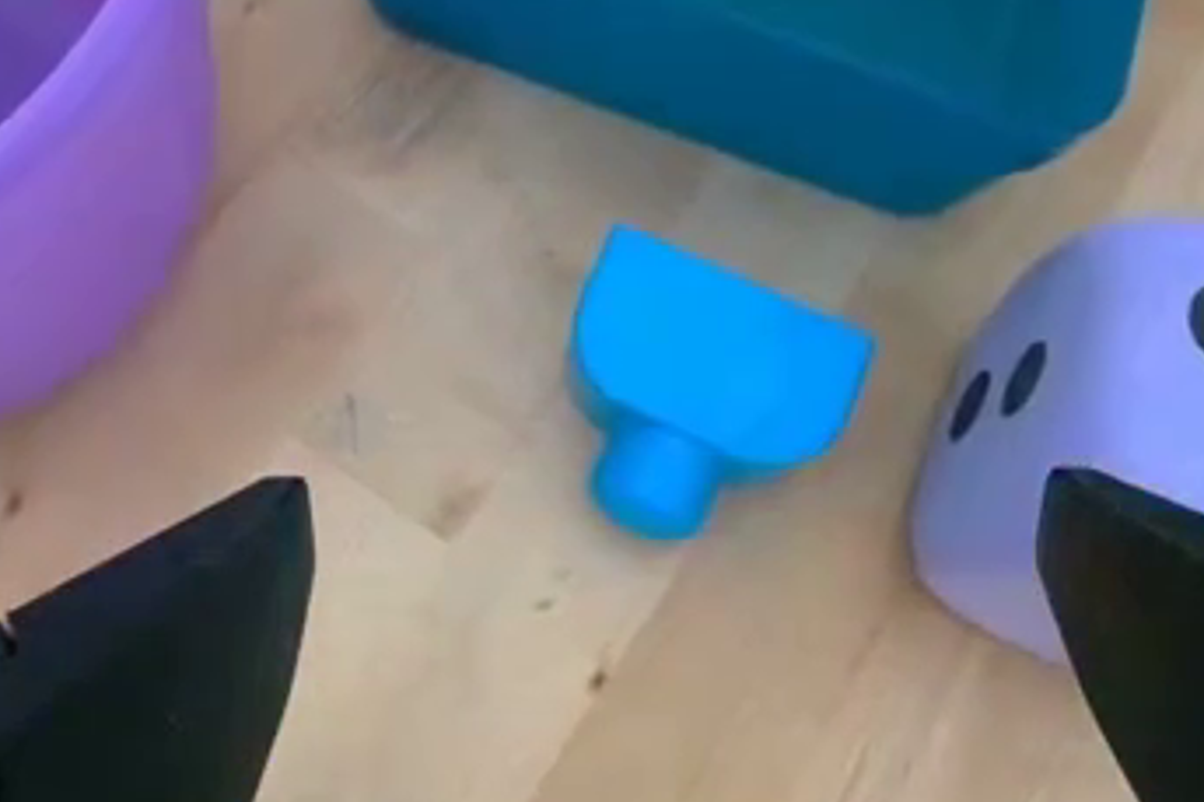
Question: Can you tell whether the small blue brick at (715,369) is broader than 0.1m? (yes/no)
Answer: no

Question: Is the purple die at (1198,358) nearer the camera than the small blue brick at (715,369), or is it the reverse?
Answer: purple die

